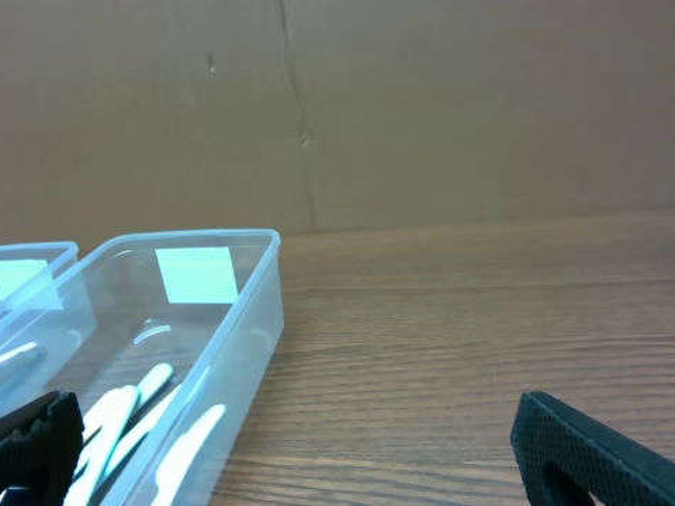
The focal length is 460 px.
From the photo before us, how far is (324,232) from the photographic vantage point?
64.3cm

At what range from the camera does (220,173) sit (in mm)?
614

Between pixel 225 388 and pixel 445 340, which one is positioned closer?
pixel 225 388

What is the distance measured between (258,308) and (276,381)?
2.99 inches

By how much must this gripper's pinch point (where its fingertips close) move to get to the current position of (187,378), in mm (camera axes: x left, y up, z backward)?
(72, -34, -147)

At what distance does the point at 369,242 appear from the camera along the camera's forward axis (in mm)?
603

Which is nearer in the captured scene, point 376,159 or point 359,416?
point 359,416

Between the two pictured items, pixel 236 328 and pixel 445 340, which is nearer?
pixel 236 328

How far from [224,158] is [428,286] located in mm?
316

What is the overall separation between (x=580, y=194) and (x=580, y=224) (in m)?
0.04

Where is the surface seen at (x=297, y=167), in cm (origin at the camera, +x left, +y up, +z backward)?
(5.4, 11.3, -60.3)

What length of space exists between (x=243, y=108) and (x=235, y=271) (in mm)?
242

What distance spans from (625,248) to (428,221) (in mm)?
217

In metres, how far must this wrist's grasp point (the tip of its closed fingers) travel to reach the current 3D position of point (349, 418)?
0.26

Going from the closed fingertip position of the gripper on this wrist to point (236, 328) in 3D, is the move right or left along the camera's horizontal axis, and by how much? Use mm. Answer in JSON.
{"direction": "left", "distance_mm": 57}

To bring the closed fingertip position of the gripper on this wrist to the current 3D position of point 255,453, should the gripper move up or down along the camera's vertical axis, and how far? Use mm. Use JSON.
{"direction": "down", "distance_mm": 106}

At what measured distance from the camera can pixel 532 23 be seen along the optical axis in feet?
1.66

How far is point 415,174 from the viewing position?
59.5 centimetres

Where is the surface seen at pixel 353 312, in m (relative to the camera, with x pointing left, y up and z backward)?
(-0.015, -0.060, -0.461)

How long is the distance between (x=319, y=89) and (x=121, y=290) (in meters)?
0.33

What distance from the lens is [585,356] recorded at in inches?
14.70

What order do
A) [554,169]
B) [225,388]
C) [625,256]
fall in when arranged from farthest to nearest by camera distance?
[554,169], [625,256], [225,388]

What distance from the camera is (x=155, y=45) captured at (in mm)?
540

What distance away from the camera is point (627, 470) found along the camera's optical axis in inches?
2.64

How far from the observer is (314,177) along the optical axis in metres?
0.61

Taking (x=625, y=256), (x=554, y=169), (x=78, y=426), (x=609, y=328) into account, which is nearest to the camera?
(x=78, y=426)

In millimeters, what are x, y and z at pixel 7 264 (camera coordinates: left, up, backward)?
(361, -13, -463)
